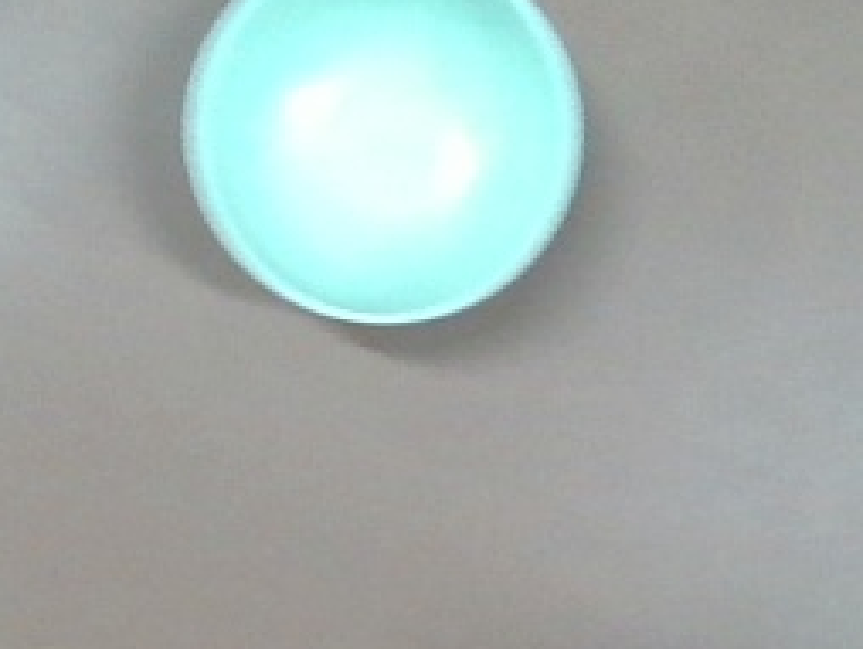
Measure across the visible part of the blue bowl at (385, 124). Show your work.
Real size ≈ 14.0 cm
Edges: (185, 132), (582, 132)
Size in the image = 582 − 185 = 397 px
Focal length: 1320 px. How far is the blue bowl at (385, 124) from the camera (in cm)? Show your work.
Depth = focal length × real size / size in the image = 1320 × 14.0 / 397 = 46.5 cm
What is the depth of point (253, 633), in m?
0.527
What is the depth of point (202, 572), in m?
0.525
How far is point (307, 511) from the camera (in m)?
0.524
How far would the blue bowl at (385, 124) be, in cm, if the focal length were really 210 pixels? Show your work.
Depth = focal length × real size / size in the image = 210 × 14.0 / 397 = 7.4 cm
